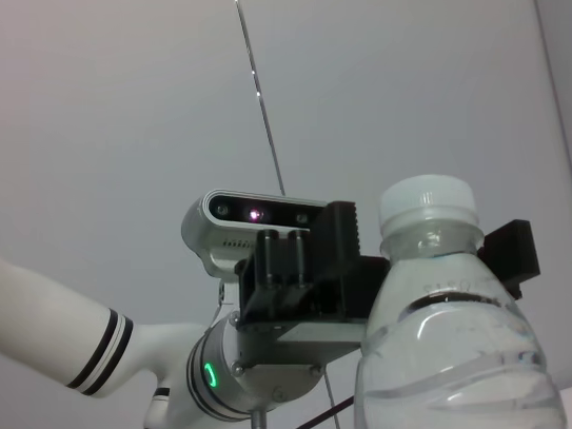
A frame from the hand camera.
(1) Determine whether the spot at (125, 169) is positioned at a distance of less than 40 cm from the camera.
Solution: no
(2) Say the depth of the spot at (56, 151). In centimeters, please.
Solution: approx. 71.8 cm
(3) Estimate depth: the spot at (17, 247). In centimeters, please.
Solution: approx. 71.3 cm
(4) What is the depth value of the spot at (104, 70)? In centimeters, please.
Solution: approx. 72.5 cm
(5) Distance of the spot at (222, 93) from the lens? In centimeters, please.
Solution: approx. 74.2 cm
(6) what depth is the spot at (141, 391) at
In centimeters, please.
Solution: approx. 73.2 cm
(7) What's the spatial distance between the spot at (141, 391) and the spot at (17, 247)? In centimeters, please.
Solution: approx. 21.1 cm
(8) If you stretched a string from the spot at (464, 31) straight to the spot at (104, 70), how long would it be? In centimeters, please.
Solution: approx. 42.8 cm
